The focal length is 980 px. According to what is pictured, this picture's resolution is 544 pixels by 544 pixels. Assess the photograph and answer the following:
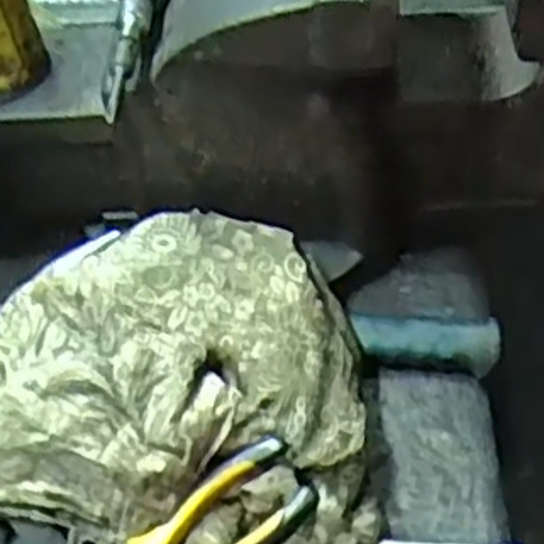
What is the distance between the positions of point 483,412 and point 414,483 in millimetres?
73

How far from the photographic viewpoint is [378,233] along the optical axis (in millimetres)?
760

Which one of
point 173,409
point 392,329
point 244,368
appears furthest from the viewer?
point 392,329

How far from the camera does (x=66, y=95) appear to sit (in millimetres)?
695

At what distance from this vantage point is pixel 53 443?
558 mm

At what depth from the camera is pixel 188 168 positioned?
68.5cm

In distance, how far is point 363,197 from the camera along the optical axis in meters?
0.691

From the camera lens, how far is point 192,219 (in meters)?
0.688

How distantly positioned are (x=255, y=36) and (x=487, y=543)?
33.9 cm

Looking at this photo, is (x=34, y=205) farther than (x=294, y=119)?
Yes

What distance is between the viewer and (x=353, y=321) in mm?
691

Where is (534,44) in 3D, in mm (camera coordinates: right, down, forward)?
(155, -134, 564)

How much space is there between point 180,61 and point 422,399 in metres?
0.282

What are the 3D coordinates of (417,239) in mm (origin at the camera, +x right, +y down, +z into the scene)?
(115, -25, 765)

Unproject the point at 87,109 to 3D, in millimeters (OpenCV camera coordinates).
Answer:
(-123, -109, 667)

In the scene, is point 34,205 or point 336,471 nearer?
point 336,471

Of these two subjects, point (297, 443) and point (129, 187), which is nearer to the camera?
point (297, 443)

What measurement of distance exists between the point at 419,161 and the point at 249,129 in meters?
0.131

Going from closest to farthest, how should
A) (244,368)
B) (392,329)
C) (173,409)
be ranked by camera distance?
1. (173,409)
2. (244,368)
3. (392,329)

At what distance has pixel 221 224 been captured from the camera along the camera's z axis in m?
0.682

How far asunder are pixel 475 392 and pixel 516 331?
34.18 inches

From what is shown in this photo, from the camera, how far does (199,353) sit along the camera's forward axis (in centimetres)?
56.7

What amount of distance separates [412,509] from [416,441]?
0.048 m
